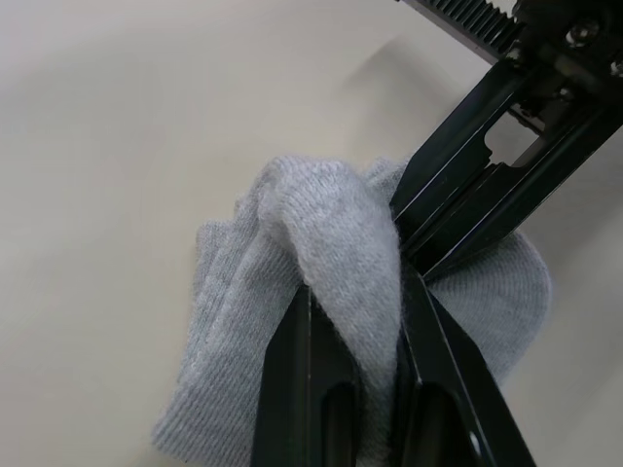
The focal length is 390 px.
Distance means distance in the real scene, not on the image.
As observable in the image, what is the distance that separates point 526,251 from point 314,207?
0.061m

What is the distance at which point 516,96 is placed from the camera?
3.91 inches

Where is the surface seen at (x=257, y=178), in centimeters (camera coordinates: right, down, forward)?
(-1.4, -1.4, 10.2)

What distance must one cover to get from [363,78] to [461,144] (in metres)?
0.058

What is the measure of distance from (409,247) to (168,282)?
2.51 inches

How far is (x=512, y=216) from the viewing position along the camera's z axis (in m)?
0.094

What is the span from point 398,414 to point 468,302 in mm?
47

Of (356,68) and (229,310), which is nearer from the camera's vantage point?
(229,310)

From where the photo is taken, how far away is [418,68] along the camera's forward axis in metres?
0.141

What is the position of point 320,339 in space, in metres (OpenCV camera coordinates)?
(0.001, 0.017, 0.061)

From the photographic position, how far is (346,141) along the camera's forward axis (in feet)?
0.423

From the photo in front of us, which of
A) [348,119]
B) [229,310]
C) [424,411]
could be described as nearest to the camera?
[424,411]

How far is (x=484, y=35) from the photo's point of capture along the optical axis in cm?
10.6

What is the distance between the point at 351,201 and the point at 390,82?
0.272ft

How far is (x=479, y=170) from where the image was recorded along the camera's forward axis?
0.321 ft

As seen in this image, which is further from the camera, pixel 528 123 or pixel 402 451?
pixel 528 123

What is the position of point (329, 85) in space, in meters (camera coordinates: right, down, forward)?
(0.006, -0.053, 0.139)

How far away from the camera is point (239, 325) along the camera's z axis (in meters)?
0.080

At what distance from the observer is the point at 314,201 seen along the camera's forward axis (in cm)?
7.4

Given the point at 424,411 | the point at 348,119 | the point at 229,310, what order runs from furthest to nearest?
1. the point at 348,119
2. the point at 229,310
3. the point at 424,411

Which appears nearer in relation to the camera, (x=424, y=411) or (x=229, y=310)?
(x=424, y=411)

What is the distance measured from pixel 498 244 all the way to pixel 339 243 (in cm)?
5.3

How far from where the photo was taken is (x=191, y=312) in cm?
9.8
